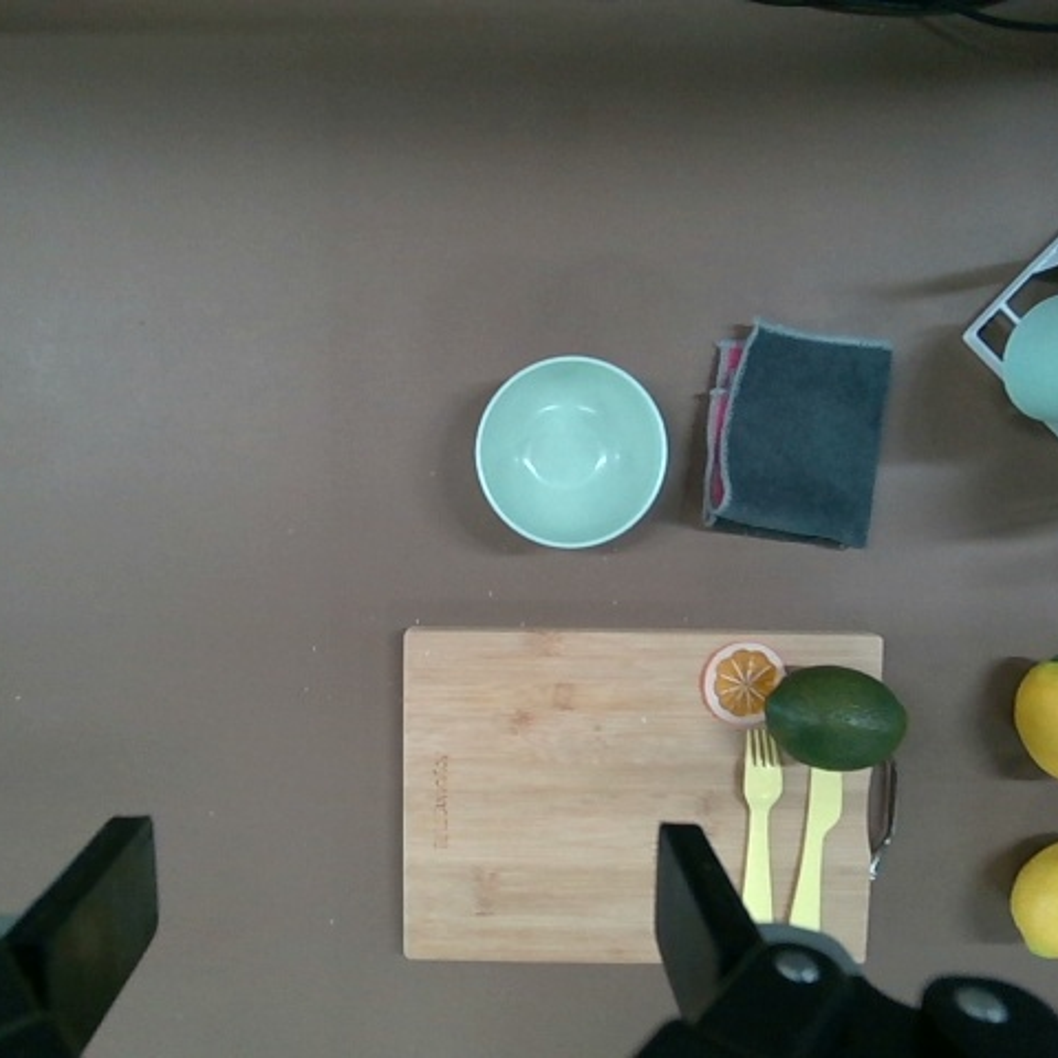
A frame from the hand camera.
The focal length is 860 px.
How far from the camera would you say the orange slice is, in metres? Return JSON.
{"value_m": 0.577}
Confirm or deny: the dark green fruit is wider than 0.03 meters. Return JSON.
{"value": true}
So how far away from us is the tan board in this picture, in metres? Return JSON.
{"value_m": 0.587}
Using depth, how far is the dark green fruit at <834, 717> from the orange slice at <741, 673>, in metres? Return JSON.
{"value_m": 0.069}
